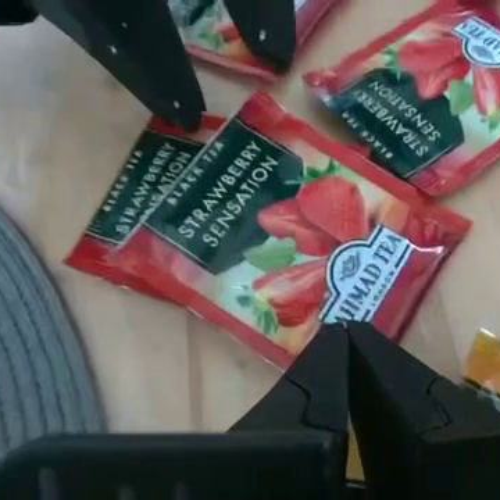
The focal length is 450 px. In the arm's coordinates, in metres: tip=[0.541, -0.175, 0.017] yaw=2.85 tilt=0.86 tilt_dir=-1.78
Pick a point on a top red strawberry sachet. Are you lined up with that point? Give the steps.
Top red strawberry sachet: pixel (372, 300)
Going straight down, the gripper lands at: (342, 352)
Offset right in the picture ~ 0.009 m
Offset up in the picture ~ 0.010 m
Picture right, in the arm's axes = (cos(yaw), sin(yaw)) = (cos(2.85), sin(2.85)) = (-0.958, 0.287)
Picture up, in the arm's axes = (-sin(yaw), cos(yaw)) = (-0.287, -0.958)
Move = offset right * picture right + offset up * picture up = 0.009 * (-0.958, 0.287) + 0.010 * (-0.287, -0.958) = (-0.011, -0.007) m
Goal = tip + move = (0.541, -0.175) + (-0.011, -0.007) = (0.530, -0.182) m
Distance to move = sqrt((-0.011)**2 + (-0.007)**2) = 0.013 m
Lined up (within 0.02 m)? 0.013 < 0.02, so yes
